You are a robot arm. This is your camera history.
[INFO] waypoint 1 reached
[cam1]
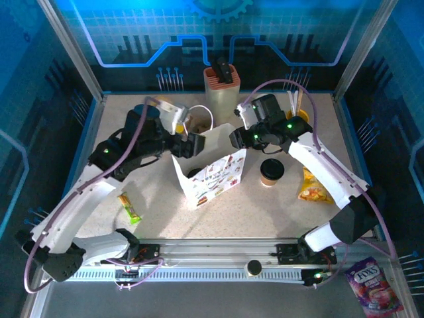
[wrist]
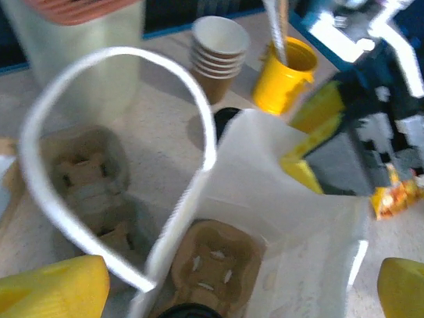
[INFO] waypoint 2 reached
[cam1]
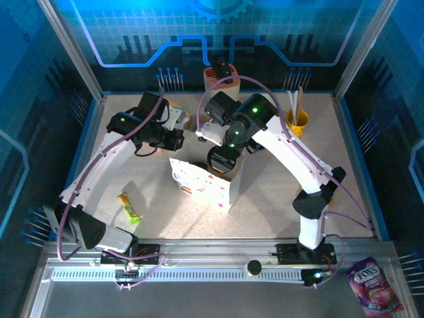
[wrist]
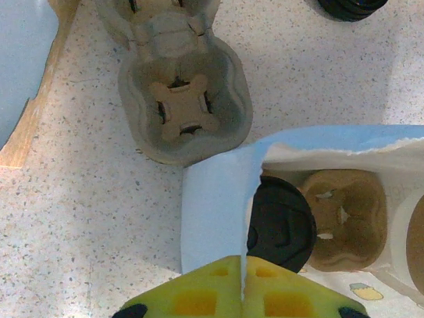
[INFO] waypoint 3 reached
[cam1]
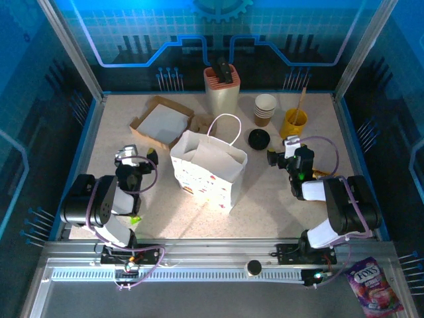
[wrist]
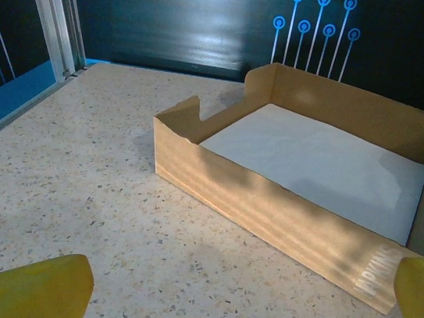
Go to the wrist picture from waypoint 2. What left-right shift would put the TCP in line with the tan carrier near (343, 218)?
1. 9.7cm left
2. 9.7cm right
2

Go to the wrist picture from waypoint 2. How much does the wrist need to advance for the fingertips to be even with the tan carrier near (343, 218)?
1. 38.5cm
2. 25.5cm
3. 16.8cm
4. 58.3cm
3

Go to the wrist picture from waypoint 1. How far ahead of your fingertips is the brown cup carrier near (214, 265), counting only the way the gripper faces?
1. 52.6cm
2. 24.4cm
2

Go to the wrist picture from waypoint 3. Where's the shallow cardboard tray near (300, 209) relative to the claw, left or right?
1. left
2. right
2

